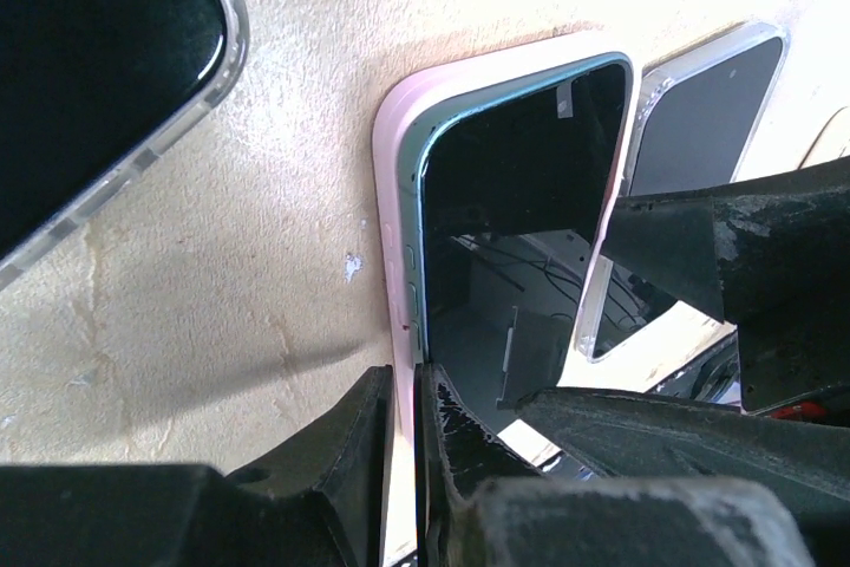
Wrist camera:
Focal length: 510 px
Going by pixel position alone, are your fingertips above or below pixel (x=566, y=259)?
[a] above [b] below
[b]
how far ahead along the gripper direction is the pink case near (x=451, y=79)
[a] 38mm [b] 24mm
[b]
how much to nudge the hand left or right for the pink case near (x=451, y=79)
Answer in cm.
1.2cm right.
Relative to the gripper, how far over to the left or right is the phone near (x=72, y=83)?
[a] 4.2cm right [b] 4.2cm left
[b]
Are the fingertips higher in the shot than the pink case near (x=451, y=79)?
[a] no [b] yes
[a]
